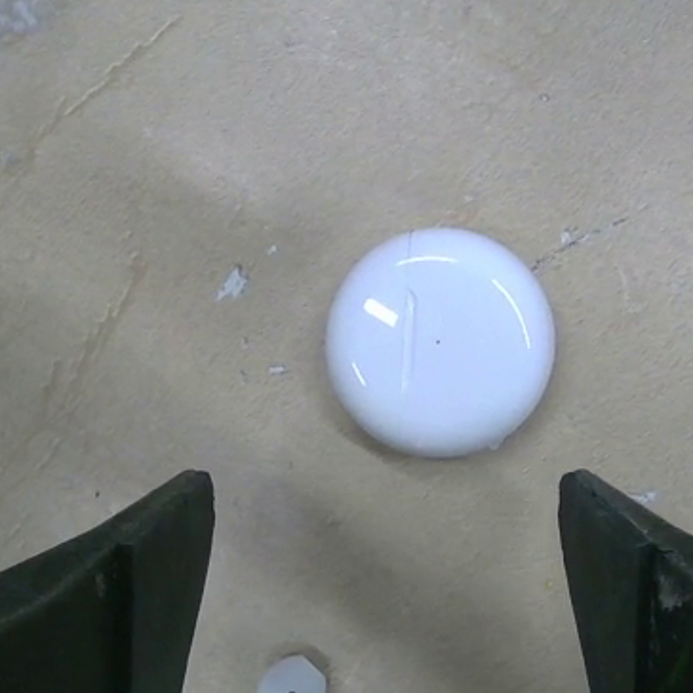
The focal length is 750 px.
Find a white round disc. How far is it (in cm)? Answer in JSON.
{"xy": [440, 320], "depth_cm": 15.6}
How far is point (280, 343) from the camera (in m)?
0.178
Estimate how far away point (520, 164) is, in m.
0.172
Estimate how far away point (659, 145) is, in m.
0.169
